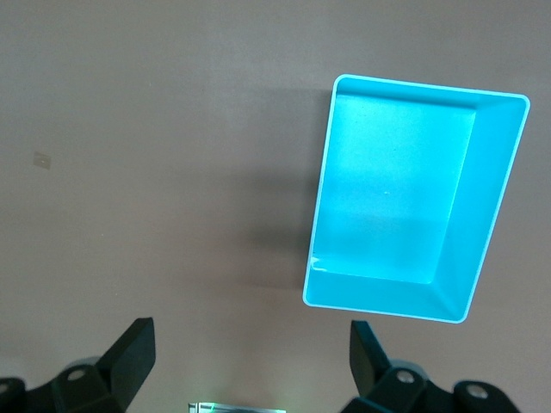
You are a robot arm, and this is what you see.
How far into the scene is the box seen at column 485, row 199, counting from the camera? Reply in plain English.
The box seen at column 485, row 199 sits about 455 mm away.
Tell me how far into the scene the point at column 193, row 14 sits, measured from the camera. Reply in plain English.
478 mm, roughly.
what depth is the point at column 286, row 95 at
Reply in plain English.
502 mm from the camera.
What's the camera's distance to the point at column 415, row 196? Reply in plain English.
534 mm.
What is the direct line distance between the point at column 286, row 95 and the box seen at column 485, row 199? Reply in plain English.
My estimate is 319 mm.
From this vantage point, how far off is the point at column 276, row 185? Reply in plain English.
Maybe 540 mm.
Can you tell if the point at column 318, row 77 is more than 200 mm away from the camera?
yes
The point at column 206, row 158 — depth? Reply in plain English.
About 533 mm.
